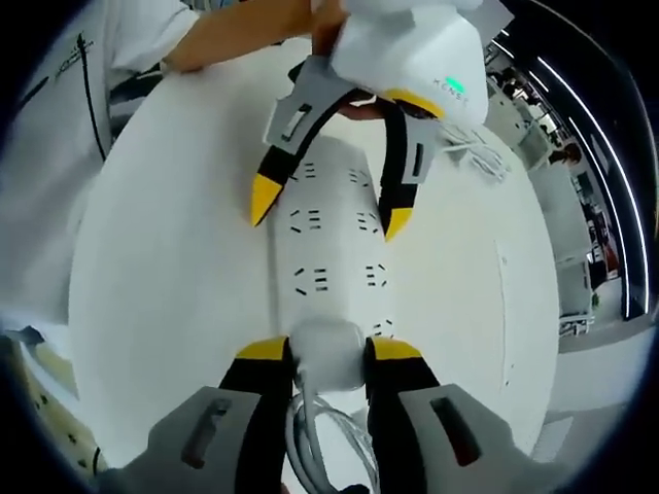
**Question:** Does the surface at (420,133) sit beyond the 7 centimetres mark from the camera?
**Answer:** yes

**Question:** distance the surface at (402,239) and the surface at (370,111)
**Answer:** Approximately 13.6 centimetres.

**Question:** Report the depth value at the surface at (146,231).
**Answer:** Roughly 14.1 centimetres.

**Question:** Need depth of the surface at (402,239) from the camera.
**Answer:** Depth: 22.8 centimetres.

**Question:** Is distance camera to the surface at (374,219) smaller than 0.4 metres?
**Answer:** yes

